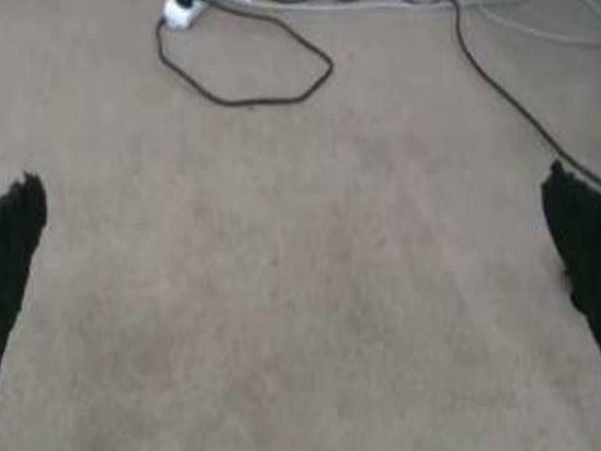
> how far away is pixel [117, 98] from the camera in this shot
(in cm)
~97.4 centimeters
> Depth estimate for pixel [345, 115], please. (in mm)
~1030 millimeters
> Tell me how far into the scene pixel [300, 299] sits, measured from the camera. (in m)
~0.734 meters
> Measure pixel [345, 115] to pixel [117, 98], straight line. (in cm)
~37.6 centimeters
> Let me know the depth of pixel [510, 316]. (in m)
~0.767 meters
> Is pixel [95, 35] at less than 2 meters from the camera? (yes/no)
yes
